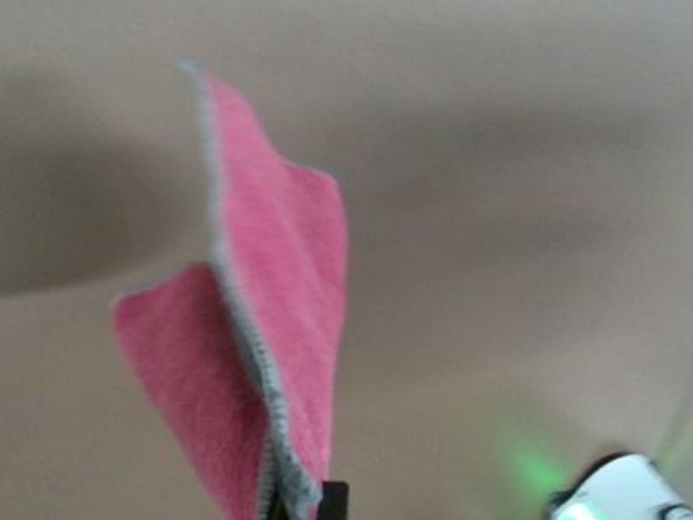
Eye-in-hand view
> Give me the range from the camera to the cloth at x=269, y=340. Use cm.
~15.2 centimeters
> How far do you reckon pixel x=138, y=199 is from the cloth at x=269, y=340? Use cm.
~33.3 centimeters
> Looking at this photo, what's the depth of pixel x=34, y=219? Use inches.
~16.9 inches
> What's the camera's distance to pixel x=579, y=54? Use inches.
~22.2 inches
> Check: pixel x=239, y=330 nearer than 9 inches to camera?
yes
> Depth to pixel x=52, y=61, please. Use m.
~0.401 meters
